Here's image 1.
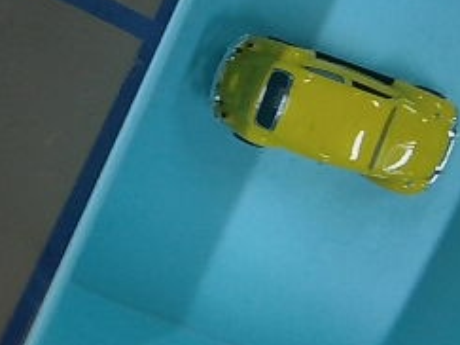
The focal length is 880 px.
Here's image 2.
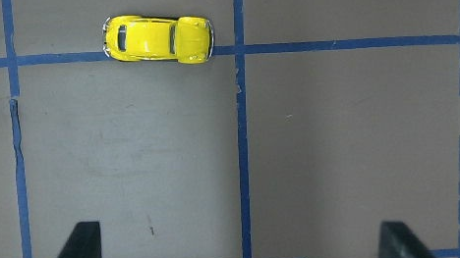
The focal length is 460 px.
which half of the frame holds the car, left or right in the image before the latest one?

Right.

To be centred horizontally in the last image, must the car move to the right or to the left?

Right.

